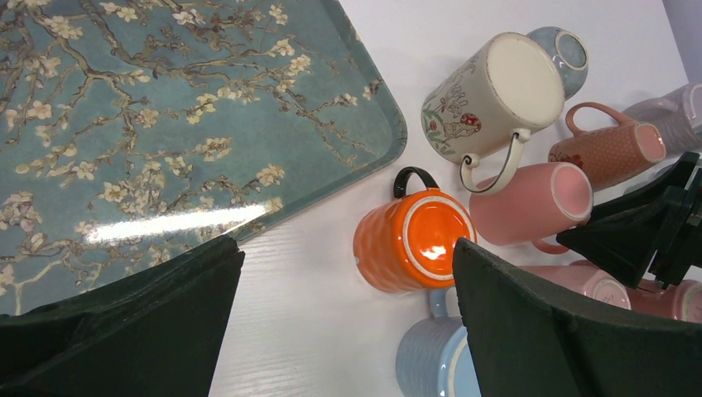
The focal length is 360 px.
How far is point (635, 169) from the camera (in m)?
0.411
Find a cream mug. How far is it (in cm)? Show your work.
Location: (498, 101)
Opposite edges: (458, 68), (526, 141)
Apparent size = √((526 − 458)² + (141 − 68)²) = 100 px
Actual size ≈ 9.8 cm
Depth = focal length × actual size / apparent size = 360 × 9.8 / 100 = 35.3 cm
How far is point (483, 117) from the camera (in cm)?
34.3
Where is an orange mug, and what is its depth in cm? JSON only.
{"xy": [411, 231], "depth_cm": 28.8}
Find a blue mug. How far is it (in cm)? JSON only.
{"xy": [435, 370], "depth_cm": 27.9}
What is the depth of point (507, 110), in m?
0.325
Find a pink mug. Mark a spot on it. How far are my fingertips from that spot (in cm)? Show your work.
Where the fingertips would meet: at (344, 242), depth ≈ 14.9 cm
Pink mug: at (542, 204), depth ≈ 33.9 cm
Ahead = object depth − fingertip depth = 33.9 − 14.9 = 19.0 cm
Right of the fingertips ≈ 18.2 cm
Down from the fingertips ≈ -1.5 cm
Total distance = √(ahead² + right² + down²) = √(19.0² + 18.2² + (-1.5)²) = 26.4 cm
